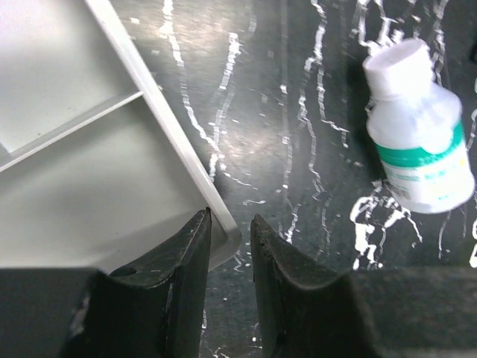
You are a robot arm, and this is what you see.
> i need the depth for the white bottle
150mm
